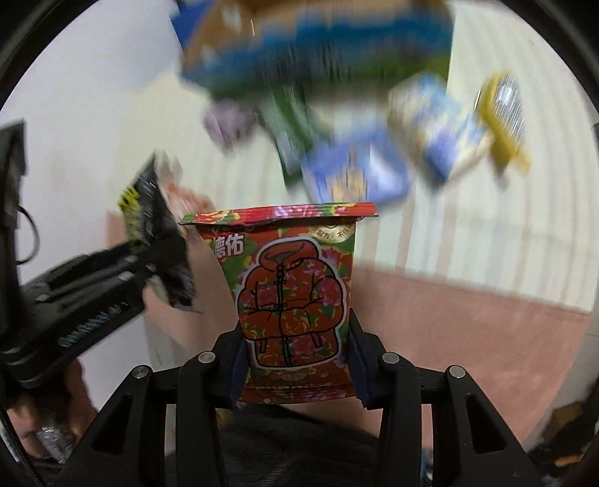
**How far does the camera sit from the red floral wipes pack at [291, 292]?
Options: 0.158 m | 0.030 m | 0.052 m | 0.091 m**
0.091 m

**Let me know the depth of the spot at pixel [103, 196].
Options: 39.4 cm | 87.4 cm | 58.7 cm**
58.7 cm

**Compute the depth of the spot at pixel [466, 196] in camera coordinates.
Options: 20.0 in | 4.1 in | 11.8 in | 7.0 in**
7.0 in

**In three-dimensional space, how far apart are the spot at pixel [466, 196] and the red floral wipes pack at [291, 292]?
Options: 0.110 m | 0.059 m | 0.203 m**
0.203 m

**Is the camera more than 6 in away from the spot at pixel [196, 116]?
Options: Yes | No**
Yes

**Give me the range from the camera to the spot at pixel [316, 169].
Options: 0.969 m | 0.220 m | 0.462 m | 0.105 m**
0.220 m

